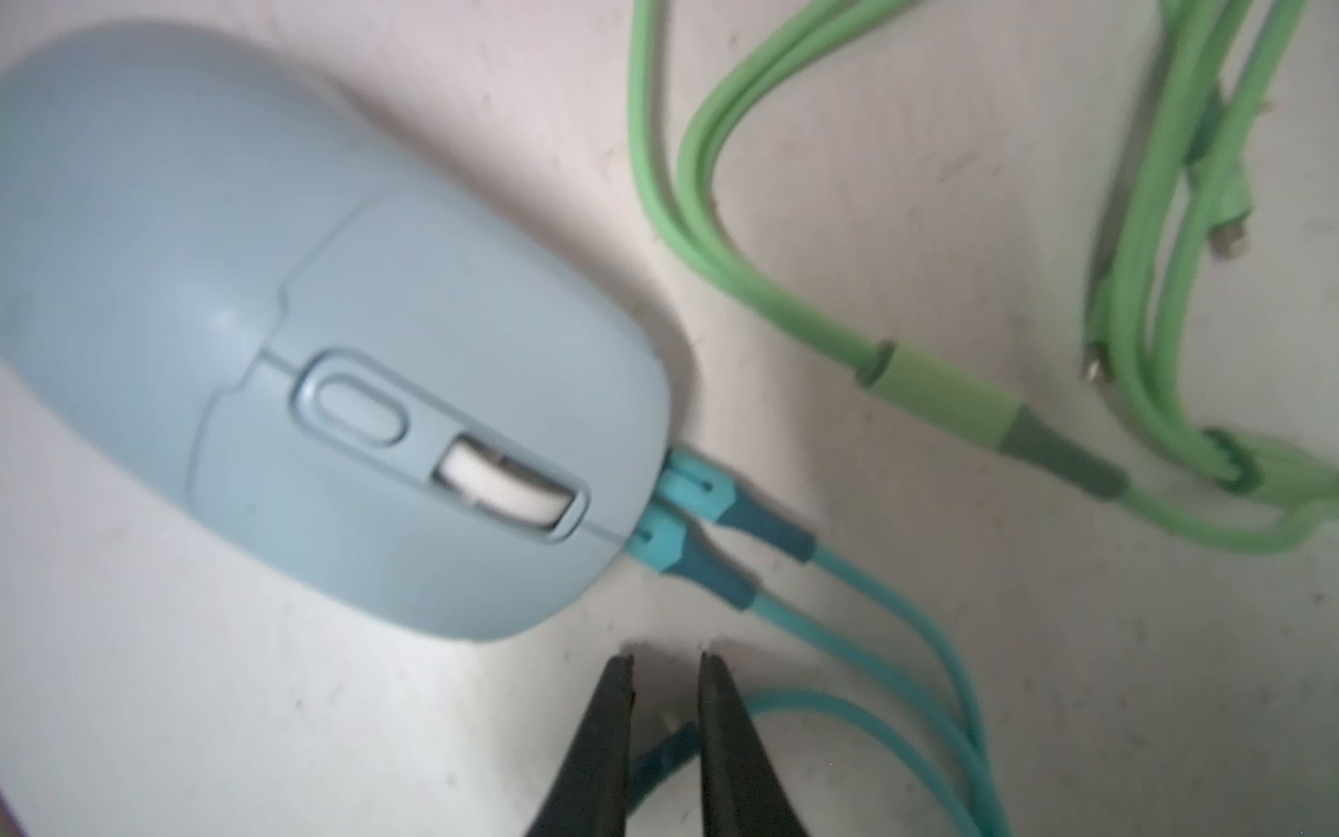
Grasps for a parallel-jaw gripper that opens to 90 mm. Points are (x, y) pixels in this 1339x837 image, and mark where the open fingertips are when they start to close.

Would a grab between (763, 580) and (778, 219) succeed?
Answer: No

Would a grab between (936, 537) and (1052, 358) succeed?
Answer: Yes

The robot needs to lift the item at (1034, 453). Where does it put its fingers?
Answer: [[893, 482], [970, 322]]

